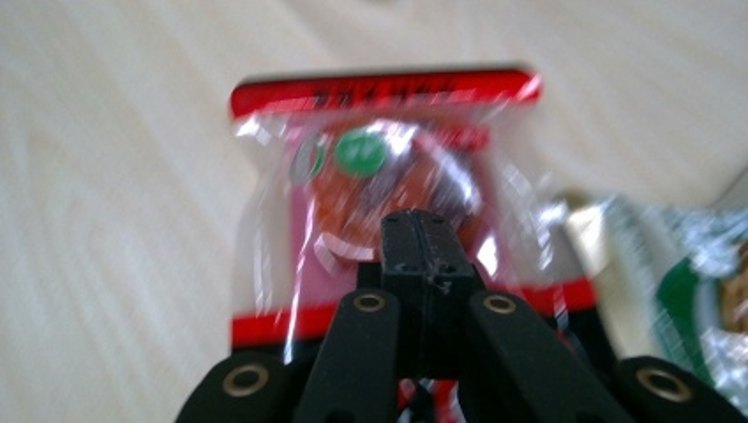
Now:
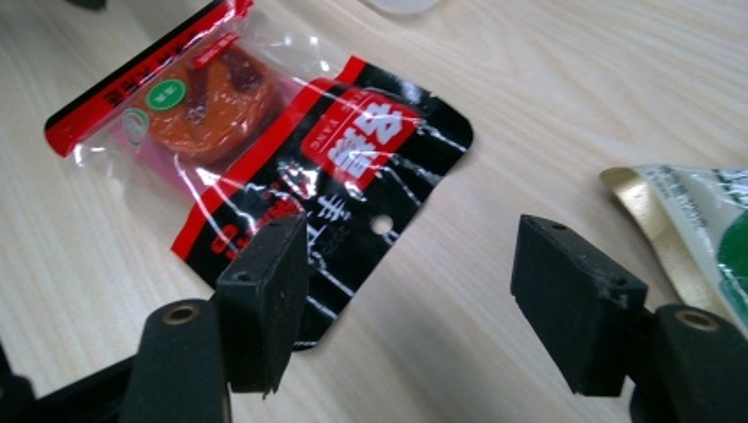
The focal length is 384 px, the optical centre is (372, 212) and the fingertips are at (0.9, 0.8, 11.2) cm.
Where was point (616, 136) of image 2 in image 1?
[578, 153]
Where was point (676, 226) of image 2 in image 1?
[620, 261]
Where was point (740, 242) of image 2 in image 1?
[675, 289]
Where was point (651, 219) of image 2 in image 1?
[599, 251]
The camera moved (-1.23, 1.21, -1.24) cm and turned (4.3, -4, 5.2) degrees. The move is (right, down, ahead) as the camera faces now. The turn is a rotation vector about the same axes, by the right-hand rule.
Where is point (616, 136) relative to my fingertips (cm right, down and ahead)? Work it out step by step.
In image 1: (578, 153)
Lens distortion: small
Corrected for the turn = (578, 153) rotated by (-4.3, 4, -5.2) degrees = (606, 160)
Shift in y = 160 − 136 = 24 px
Pixels from centre = 160 − 212 = -52 px
Depth = (focal length × move down − pixels from centre × move ahead) / shift = (384 × 1.21 − (-52) × (-1.24)) / 24 = (464.64 − 64.48) / 24 = 400.16 / 24 = 16.7 cm
Right of the camera = (x − centre x) × depth / focal length = (616 − 372) × 16.7 / 384 = 10.6 cm
Down from the camera = (y − centre y) × depth / focal length = (136 − 212) × 16.7 / 384 = -3.3 cm
Offset = (right, down, depth) − fingertips = (10.6, -3.3, 16.7) − (0.9, 0.8, 11.2) = (9.7, -4.1, 5.5) cm
Would closing now pinch that exact spot? no
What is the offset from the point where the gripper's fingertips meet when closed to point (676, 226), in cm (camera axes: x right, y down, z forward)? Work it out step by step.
In image 1: (620, 261)
Lens distortion: small
Corrected for the turn = (620, 261) rotated by (-4.3, 4, -5.2) degrees = (668, 268)
Shift in y = 268 − 226 = 42 px
Pixels from centre = 268 − 212 = 56 px
Depth = (focal length × move down − pixels from centre × move ahead) / shift = (384 × 1.21 − 56 × (-1.24)) / 42 = (464.64 − (-69.44)) / 42 = 534.08 / 42 = 12.7 cm
Right of the camera ≈ 10.2 cm
Down from the camera ≈ 0.5 cm
Offset = (right, down, depth) − fingertips = (10.2, 0.5, 12.7) − (0.9, 0.8, 11.2) = (9.3, -0.3, 1.5) cm
Would closing now pinch that exact spot? no
